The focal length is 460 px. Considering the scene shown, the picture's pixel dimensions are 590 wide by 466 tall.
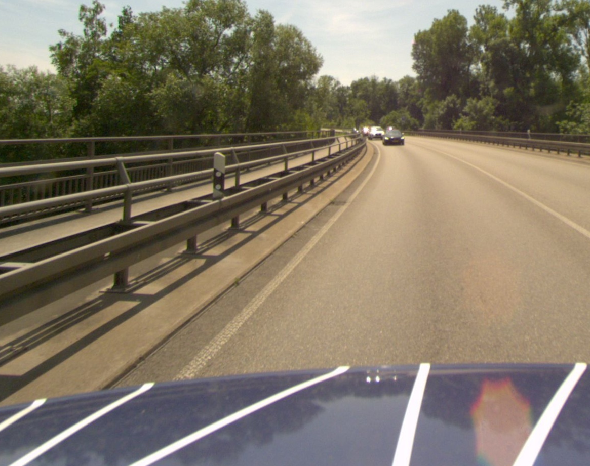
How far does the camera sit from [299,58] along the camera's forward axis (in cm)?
3655

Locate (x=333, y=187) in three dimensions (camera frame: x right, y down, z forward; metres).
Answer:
(1.10, -1.20, 13.04)

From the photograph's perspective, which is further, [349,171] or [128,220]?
[349,171]

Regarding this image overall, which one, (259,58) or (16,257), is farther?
(259,58)

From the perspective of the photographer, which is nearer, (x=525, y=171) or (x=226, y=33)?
(x=525, y=171)

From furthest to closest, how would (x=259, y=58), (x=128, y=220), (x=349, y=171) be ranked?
(x=259, y=58), (x=349, y=171), (x=128, y=220)

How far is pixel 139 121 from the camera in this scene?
35874mm

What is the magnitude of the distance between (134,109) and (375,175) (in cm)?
2455

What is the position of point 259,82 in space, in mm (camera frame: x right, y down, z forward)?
(-2582, -11201, 35247)

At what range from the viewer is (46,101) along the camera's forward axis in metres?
41.7

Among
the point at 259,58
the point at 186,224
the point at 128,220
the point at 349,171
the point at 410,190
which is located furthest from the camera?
the point at 259,58

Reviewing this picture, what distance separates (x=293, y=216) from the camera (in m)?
9.17

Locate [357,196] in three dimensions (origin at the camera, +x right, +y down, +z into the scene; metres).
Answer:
(1.59, -0.87, 11.71)

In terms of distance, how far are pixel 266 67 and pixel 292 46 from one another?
3.26m

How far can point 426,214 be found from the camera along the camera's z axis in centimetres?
863

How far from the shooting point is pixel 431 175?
15254 mm

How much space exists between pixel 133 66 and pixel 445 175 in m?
28.5

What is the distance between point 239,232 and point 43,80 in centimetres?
3373

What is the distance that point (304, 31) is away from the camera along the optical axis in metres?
38.8

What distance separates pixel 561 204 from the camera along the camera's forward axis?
857 centimetres

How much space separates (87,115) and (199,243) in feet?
136

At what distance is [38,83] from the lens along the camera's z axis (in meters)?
34.8

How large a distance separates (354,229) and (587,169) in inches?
432
